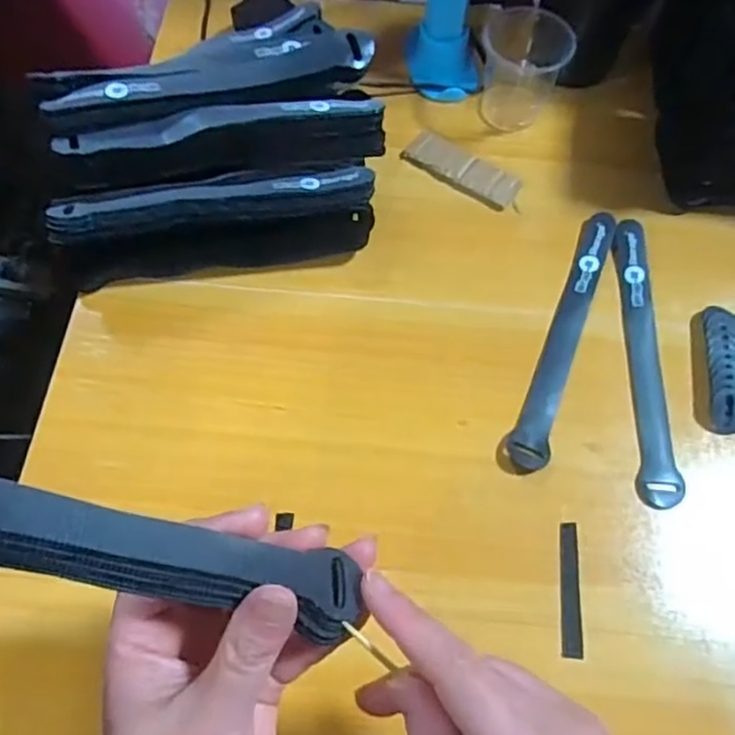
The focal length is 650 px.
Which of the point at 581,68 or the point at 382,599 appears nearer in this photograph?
the point at 382,599

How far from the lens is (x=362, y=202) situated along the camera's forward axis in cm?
45.1

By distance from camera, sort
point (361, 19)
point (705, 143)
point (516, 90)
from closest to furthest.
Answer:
1. point (705, 143)
2. point (516, 90)
3. point (361, 19)

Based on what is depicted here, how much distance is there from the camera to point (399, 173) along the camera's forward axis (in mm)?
505

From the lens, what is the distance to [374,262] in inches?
18.57

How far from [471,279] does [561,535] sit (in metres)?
0.19

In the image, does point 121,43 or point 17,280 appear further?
point 17,280

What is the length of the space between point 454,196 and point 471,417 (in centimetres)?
18.4

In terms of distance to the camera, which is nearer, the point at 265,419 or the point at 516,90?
the point at 265,419

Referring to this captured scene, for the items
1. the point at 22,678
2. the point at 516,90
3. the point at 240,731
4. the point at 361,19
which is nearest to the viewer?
the point at 240,731

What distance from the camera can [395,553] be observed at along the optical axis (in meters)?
0.38

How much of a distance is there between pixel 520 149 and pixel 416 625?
0.41 metres

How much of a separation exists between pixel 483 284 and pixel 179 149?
0.22 meters

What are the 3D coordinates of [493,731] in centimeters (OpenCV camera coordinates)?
(4.0, 11.5, 20.6)

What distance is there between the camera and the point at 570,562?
0.37 m

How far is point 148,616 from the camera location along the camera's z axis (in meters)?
0.23

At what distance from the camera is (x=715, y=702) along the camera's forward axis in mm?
348

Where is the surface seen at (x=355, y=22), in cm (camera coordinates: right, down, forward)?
(-1.2, -33.4, 63.3)

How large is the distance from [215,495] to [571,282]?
0.28 m

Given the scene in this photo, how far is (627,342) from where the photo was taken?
43.9 cm

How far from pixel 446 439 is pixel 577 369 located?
0.10 meters

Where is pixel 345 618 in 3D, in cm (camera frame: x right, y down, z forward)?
(-0.8, 8.9, 23.3)

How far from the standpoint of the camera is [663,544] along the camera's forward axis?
377mm
